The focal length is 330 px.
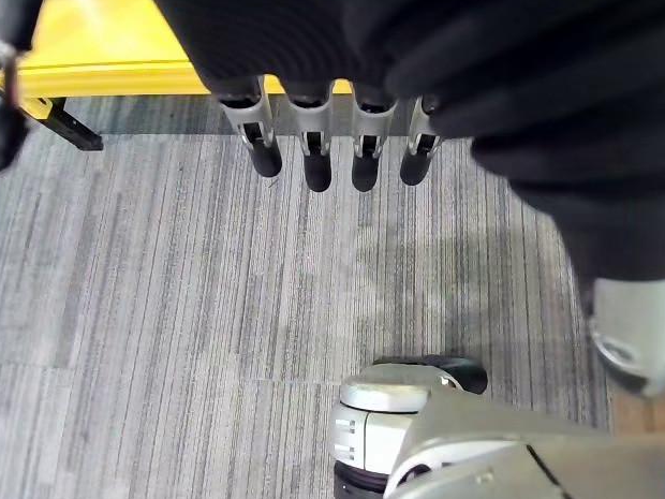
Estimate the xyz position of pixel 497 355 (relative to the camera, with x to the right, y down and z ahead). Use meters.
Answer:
(0.278, 0.180, 0.550)

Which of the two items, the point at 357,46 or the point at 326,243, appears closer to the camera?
the point at 357,46

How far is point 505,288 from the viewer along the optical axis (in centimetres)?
57.8

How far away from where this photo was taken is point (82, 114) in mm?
805

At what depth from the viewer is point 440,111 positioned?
67mm

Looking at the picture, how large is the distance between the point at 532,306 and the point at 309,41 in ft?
2.04

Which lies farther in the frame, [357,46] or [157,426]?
[157,426]

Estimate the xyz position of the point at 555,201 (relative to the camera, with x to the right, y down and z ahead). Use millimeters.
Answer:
(47, -10, 71)

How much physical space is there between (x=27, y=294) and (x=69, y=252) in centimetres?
12.2

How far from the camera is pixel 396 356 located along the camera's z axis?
0.57 meters

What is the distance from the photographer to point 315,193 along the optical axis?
0.67 metres

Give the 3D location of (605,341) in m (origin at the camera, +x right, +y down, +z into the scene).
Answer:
(0.079, 0.027, 0.094)

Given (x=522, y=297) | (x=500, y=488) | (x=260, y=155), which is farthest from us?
(x=522, y=297)

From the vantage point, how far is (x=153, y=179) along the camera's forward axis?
2.395ft

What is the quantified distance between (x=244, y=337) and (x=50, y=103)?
561mm

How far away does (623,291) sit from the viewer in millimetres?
81

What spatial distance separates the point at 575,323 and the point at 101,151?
100.9 centimetres

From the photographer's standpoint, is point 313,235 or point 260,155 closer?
point 260,155

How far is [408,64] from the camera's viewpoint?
0.06 meters

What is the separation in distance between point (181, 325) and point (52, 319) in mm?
284

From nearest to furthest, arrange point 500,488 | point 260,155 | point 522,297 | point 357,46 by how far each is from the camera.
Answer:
point 357,46
point 500,488
point 260,155
point 522,297

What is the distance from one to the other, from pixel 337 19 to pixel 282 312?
584 millimetres

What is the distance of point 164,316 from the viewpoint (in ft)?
2.12
